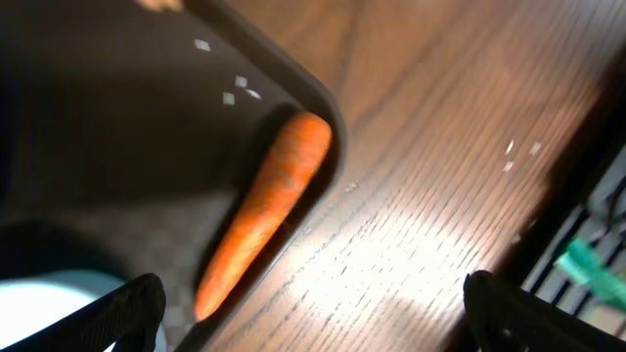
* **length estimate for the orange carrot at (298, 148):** 13.7 cm
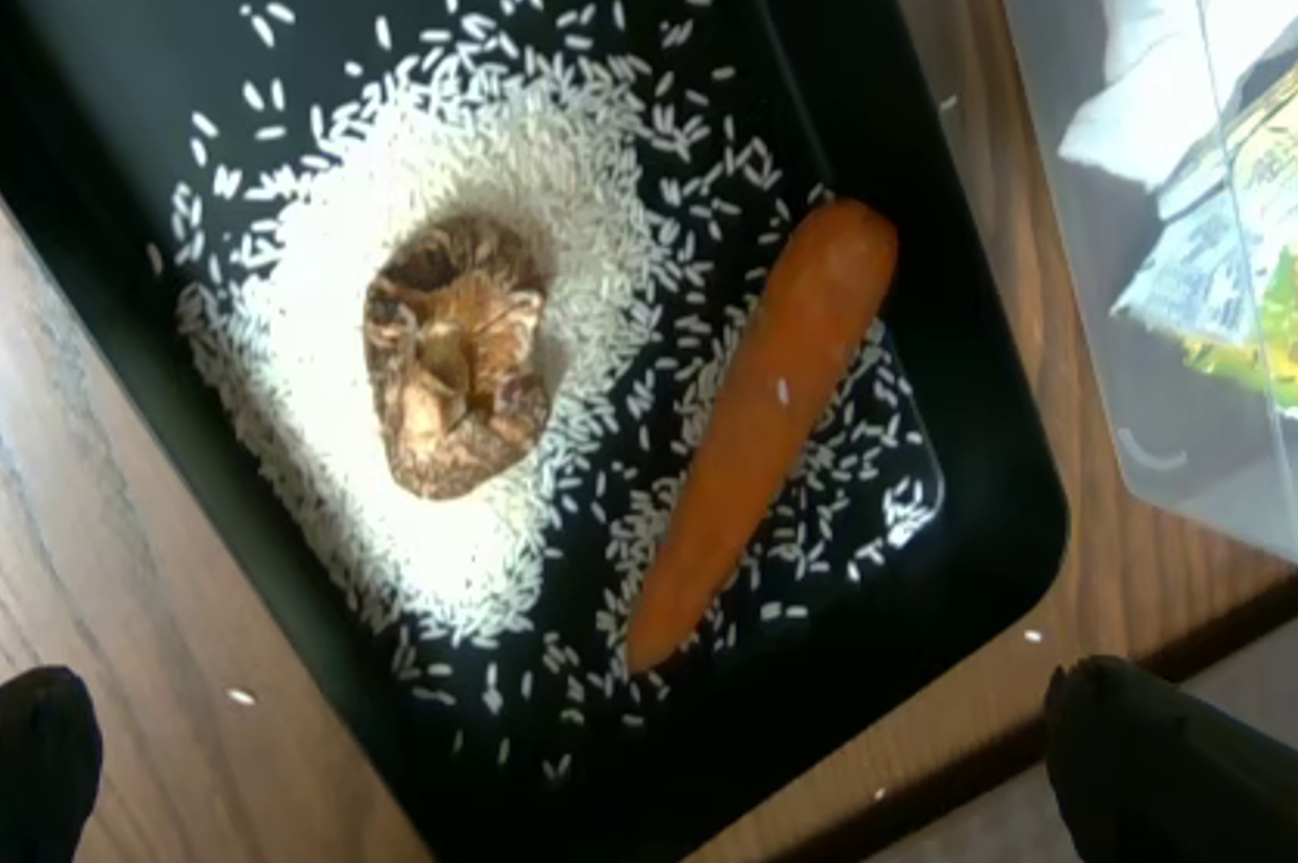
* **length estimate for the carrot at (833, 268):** 13.4 cm
